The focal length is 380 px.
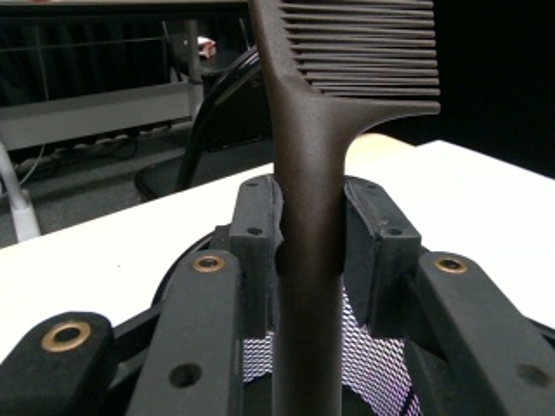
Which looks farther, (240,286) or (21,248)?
(21,248)

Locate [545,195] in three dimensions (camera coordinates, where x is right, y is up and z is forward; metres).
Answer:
(0.262, 0.013, 0.362)

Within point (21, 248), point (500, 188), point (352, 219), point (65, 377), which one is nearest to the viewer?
point (65, 377)

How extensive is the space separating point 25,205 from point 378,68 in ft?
5.302

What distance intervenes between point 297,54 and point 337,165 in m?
0.032

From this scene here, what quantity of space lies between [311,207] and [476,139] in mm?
1123

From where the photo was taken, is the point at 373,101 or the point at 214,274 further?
the point at 373,101

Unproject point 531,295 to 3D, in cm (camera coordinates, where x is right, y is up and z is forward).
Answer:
(16.8, -5.8, 24.5)

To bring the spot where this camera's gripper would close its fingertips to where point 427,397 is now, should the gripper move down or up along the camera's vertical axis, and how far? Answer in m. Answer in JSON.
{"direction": "down", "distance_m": 0.033}

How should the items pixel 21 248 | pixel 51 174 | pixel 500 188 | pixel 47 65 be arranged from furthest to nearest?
pixel 51 174, pixel 47 65, pixel 500 188, pixel 21 248

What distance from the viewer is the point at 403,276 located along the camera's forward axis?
0.263ft

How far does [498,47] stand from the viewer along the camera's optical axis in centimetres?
94.0

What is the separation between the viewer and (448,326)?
0.060 meters

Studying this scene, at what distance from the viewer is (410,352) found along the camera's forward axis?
77 mm

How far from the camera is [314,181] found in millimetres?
99

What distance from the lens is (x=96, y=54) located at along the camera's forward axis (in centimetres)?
164.4

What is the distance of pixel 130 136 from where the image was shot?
2.004m

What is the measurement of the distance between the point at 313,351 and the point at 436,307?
47 millimetres

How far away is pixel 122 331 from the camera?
6.8cm

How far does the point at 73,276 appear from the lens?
0.903 ft

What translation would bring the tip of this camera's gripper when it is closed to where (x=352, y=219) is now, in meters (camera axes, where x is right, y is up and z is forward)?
(0.007, -0.001, -0.017)

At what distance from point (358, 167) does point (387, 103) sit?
0.312m

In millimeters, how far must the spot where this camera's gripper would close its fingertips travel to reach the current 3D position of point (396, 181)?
283

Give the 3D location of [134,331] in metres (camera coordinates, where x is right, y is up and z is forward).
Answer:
(-0.026, -0.023, 0.069)

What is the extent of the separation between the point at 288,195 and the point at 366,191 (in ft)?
0.068

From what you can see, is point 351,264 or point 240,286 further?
point 351,264

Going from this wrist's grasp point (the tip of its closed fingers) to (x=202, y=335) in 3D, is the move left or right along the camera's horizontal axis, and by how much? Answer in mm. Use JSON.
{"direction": "left", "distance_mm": 23}
